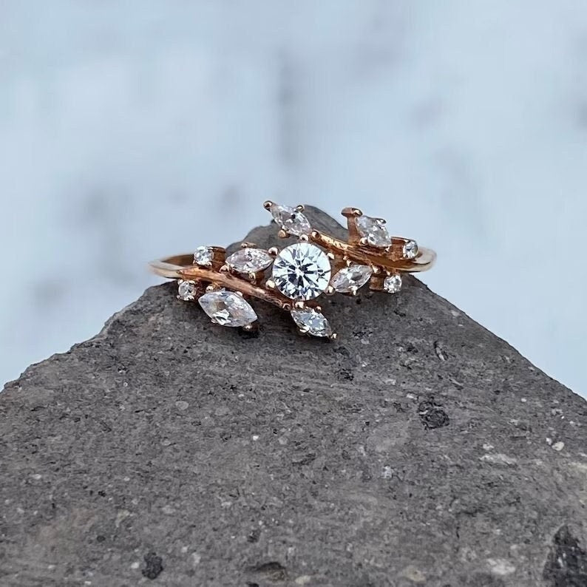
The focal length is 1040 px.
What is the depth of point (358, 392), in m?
0.065
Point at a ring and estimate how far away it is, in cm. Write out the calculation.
Position in the image: (296, 270)
Opposite edges: (151, 270), (431, 250)
Apparent span = sqrt((431 - 151)**2 + (270 - 250)**2) = 281 px
True span ~ 1.9 cm
Depth = focal length * true span / apparent span = 1040 * 1.9 / 281 = 7.0 cm
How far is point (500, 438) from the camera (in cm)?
6.2
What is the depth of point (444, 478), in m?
0.060
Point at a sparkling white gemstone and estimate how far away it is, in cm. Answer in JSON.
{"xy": [302, 271], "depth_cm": 7.1}
